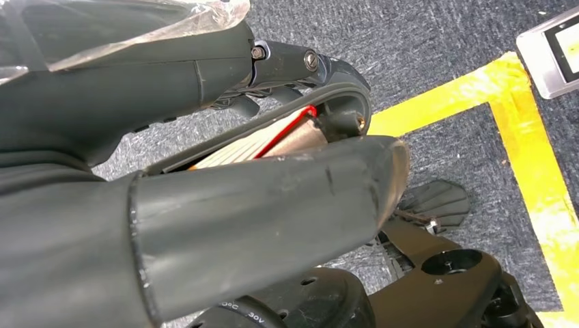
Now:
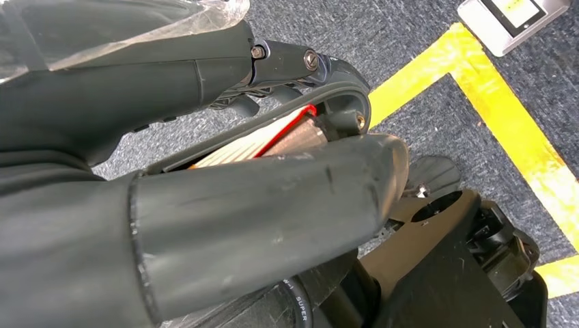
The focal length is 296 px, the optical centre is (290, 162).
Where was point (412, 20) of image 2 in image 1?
[465, 37]
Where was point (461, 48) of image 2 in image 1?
[508, 80]
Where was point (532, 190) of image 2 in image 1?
[538, 240]
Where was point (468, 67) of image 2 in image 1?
[509, 101]
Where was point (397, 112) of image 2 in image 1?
[423, 129]
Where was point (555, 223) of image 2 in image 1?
[550, 276]
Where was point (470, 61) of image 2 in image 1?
[513, 96]
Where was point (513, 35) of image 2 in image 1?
[567, 80]
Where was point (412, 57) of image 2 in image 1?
[454, 77]
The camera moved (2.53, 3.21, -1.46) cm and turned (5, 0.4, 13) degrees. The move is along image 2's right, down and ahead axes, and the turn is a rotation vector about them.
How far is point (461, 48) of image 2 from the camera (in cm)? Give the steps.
Same point in image 1: (508, 80)
Lens distortion: small
With the camera's turn undone = (508, 80) rotated by (-5, -0.4, -13) degrees = (479, 63)
Disparity in x = 479 - 461 = 18 px
Pixels from centre = 479 - 290 = 189 px
Depth = (focal length * move right - pixels from centre * move ahead) / disparity = (296 * 2.53 - 189 * (-1.46)) / 18 = (748.88 - (-275.94)) / 18 = 1024.82 / 18 = 56.9 cm
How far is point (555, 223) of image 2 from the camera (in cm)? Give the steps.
Same point in image 1: (550, 276)
Lens distortion: small
With the camera's turn undone = (550, 276) rotated by (-5, -0.4, -13) degrees = (576, 242)
Disparity in x = 576 - 555 = 21 px
Pixels from centre = 576 - 290 = 286 px
Depth = (focal length * move right - pixels from centre * move ahead) / disparity = (296 * 2.53 - 286 * (-1.46)) / 21 = (748.88 - (-417.56)) / 21 = 1166.44 / 21 = 55.5 cm
